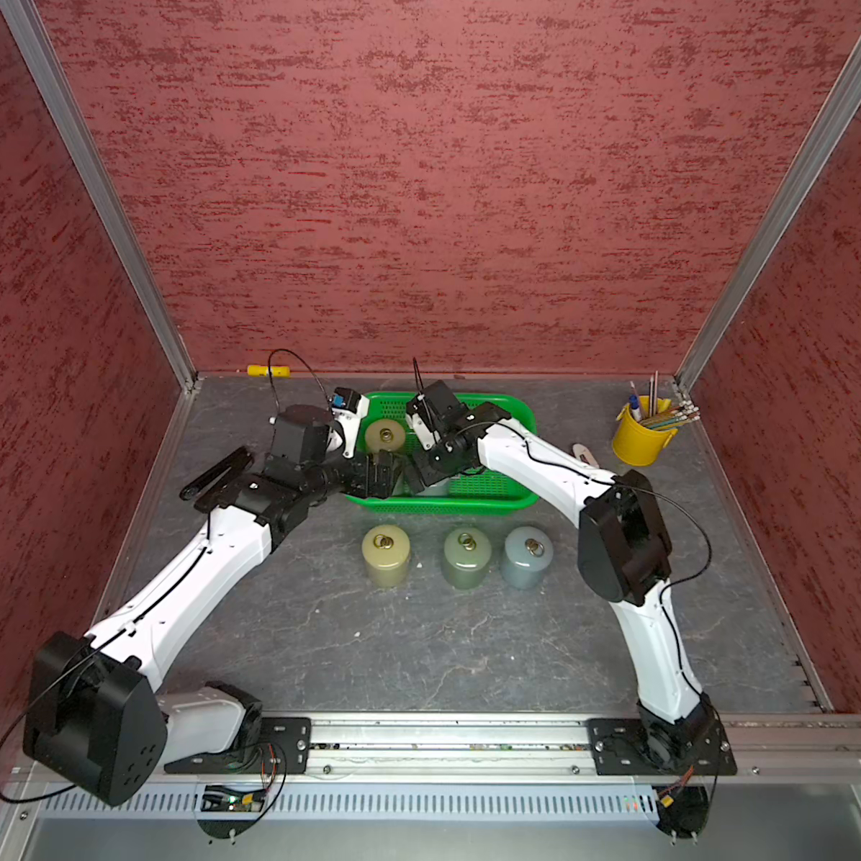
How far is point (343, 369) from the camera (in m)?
1.262
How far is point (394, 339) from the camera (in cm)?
118.7
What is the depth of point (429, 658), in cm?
83.8
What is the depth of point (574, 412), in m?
1.178
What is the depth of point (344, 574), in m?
0.926
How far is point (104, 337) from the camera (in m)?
0.942
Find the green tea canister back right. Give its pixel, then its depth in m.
(468, 551), 0.860 m
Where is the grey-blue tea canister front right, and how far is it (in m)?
(528, 553), 0.855 m
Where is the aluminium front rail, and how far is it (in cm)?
(453, 751), 76.8 cm
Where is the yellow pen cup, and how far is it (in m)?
(638, 445), 1.038 m
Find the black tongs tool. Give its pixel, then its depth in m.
(217, 476), 1.026 m
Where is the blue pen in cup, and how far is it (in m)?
(634, 403), 1.029 m
